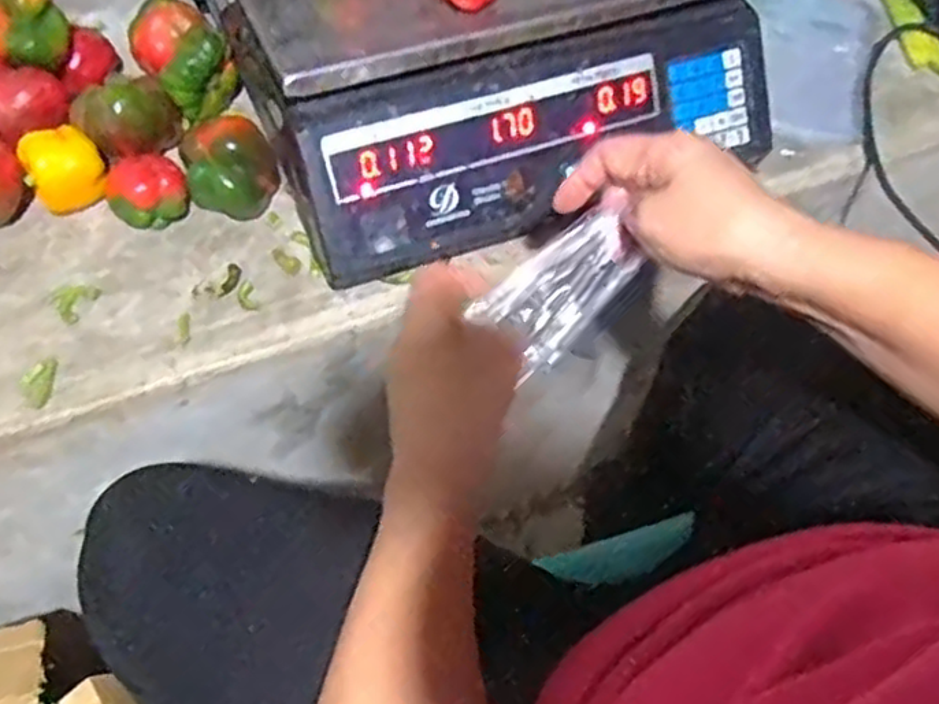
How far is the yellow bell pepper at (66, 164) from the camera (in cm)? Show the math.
Endpoints: (47, 129), (78, 212)
True size ≈ 6.1 cm
Size in the image = √((78 - 47)² + (212 - 129)²) = 89 px
Focal length ≈ 850 px
Distance = focal length × true size / size in the image = 850 × 6.1 / 89 = 58.3 cm
